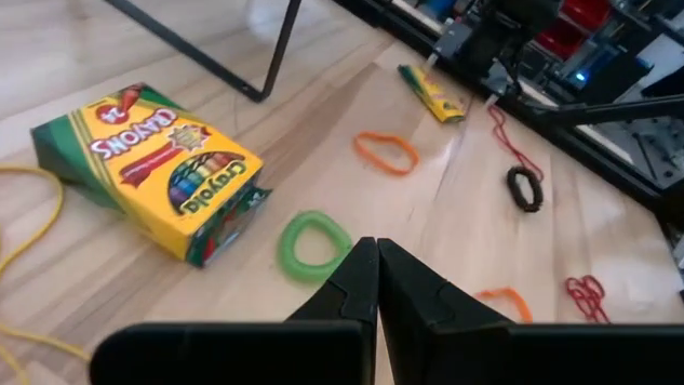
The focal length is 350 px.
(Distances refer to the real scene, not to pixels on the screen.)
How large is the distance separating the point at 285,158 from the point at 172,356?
0.245m

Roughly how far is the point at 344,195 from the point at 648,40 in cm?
391.8

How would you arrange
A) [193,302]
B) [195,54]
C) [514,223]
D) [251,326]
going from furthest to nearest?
[514,223]
[195,54]
[193,302]
[251,326]

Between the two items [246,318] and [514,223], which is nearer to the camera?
[246,318]

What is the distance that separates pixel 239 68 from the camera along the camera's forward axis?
0.323 metres

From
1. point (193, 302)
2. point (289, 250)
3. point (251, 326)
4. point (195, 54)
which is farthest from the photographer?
point (195, 54)

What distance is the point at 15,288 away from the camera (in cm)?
15.4

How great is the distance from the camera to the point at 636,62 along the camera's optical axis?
302.0cm

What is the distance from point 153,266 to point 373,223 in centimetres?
15.1

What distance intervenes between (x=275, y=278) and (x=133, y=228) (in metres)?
0.082

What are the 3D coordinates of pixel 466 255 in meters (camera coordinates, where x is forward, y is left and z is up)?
(0.289, -0.104, -0.053)

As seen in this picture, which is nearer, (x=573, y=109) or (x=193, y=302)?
(x=193, y=302)

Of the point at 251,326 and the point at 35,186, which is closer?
the point at 251,326

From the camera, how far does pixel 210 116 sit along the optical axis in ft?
0.885

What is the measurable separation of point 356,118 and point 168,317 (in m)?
0.245

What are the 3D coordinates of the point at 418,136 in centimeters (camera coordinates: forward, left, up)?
(37.7, -8.3, 6.0)

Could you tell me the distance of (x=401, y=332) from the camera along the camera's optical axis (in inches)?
2.94

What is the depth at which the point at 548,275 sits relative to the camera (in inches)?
12.53

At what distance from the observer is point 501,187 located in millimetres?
383

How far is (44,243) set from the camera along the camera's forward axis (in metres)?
0.170

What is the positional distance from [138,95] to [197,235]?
103 millimetres

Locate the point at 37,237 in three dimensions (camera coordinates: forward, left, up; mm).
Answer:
(170, 149, -22)

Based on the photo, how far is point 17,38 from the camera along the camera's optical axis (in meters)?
0.242
